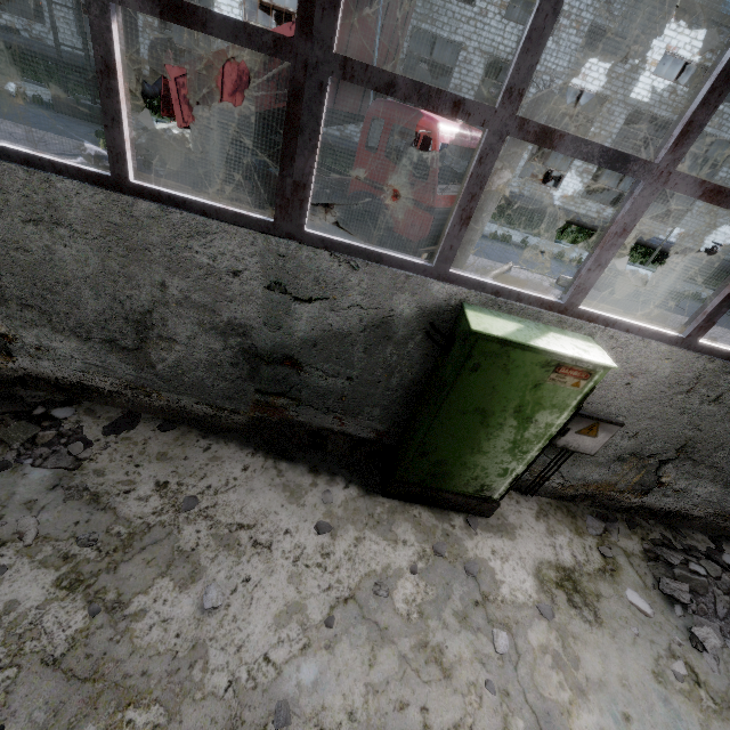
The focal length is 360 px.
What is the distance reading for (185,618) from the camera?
9.98ft

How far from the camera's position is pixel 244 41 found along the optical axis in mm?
2387

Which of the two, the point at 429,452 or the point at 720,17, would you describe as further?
the point at 720,17

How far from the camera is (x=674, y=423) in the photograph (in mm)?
4172

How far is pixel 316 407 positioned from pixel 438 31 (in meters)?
24.5

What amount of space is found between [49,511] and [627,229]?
566cm

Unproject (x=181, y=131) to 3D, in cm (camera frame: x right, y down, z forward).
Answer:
(-642, -818, 1280)

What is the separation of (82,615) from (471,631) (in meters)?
3.39

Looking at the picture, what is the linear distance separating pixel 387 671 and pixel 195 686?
1525 millimetres

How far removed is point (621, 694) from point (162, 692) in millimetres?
4048

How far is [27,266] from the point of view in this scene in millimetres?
3371

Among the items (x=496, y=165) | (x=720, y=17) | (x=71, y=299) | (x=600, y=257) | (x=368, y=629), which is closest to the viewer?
(x=600, y=257)

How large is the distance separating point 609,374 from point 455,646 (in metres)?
3.07

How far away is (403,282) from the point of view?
3.29 meters

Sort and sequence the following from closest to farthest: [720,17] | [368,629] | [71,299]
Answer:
[368,629] < [71,299] < [720,17]

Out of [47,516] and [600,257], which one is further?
[47,516]

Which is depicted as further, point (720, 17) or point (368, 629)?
point (720, 17)

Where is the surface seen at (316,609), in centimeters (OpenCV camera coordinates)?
(-44, 224, 334)

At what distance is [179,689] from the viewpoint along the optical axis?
8.89ft

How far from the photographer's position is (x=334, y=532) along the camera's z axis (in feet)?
13.0

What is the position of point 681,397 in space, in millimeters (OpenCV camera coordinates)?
(3416, 351, 3939)

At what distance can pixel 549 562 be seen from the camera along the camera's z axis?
434cm

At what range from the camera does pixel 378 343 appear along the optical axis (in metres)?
3.71
